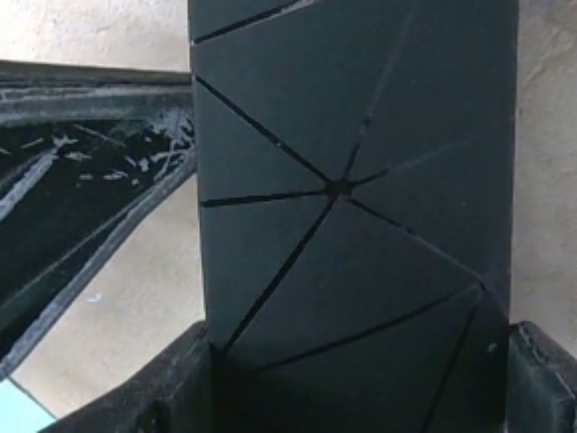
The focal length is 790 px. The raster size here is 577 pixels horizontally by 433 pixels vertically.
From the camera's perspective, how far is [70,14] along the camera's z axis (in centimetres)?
22.2

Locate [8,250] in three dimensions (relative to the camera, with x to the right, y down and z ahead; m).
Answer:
(-0.055, 0.007, 0.160)

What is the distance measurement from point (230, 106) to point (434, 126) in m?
0.032

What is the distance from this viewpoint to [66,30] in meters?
0.224

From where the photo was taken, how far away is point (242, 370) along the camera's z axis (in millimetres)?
133

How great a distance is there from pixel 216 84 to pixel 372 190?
0.096 ft

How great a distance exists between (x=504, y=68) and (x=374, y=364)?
0.053 meters

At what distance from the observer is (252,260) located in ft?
0.421

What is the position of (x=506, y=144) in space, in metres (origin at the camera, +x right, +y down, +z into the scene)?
(0.036, -0.012, 0.128)

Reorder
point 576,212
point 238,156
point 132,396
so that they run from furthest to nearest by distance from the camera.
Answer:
1. point 576,212
2. point 238,156
3. point 132,396

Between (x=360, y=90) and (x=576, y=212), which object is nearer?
(x=360, y=90)

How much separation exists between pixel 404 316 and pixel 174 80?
0.069 meters

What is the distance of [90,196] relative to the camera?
0.533 ft

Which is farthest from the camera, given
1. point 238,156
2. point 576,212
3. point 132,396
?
point 576,212

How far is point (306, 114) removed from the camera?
12.4 centimetres

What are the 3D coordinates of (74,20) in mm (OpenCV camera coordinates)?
(-57, -53, 222)

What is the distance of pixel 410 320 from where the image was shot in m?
0.131

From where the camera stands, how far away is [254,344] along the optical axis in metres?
0.131

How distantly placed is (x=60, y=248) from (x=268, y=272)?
56 mm

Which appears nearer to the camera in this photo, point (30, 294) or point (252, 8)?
point (252, 8)

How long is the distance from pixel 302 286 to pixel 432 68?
41 mm

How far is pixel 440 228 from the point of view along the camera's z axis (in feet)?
0.421

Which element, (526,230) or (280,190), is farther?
(526,230)
